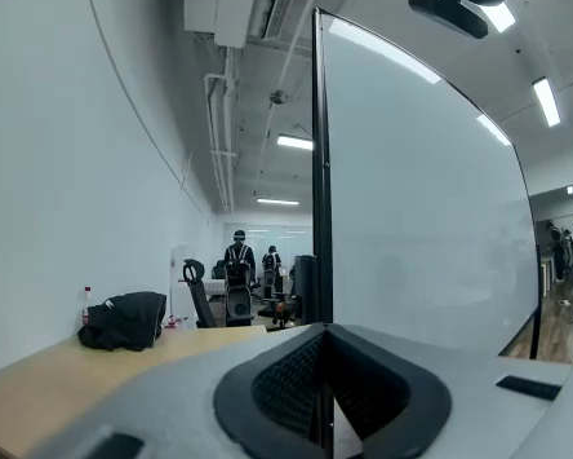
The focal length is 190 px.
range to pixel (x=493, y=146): 17 inches
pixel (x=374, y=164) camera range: 10 inches
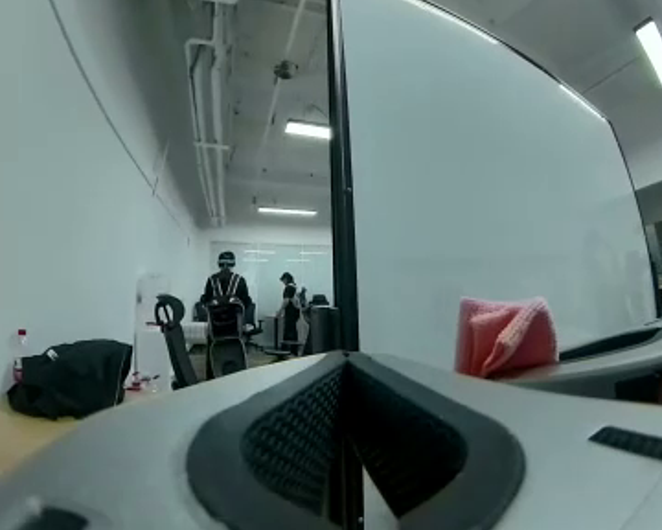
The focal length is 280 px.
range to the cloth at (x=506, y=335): 4 inches
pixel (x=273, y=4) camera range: 66 inches
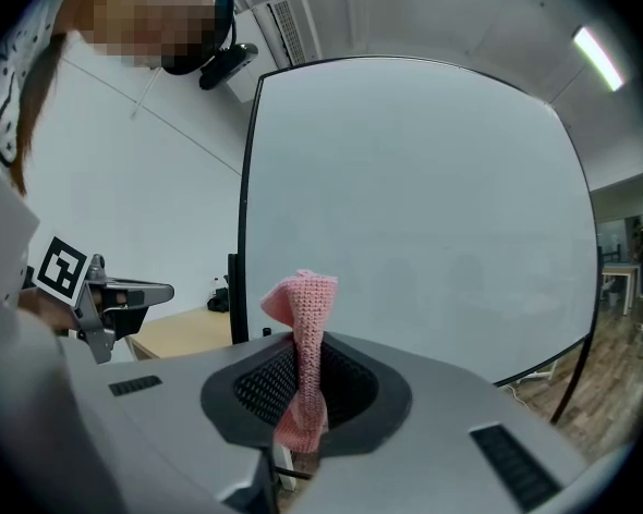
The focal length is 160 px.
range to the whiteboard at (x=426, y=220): 10 inches
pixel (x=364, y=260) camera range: 11 inches
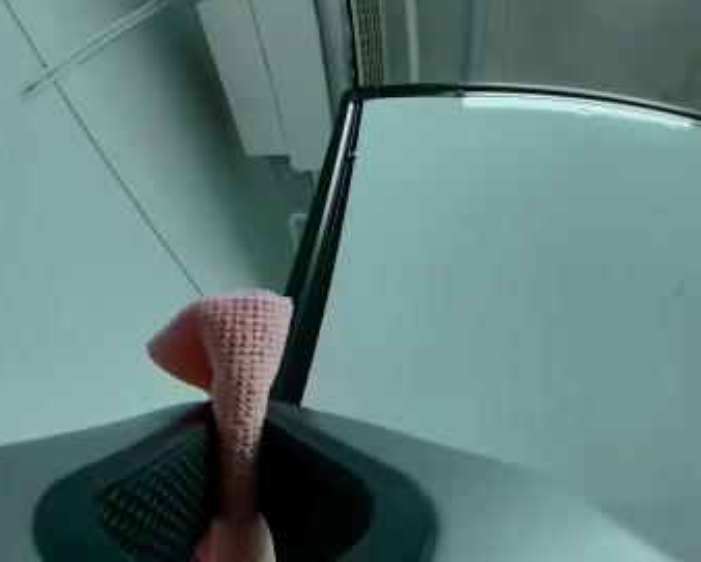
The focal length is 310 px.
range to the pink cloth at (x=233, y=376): 3 inches
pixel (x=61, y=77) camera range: 24 inches
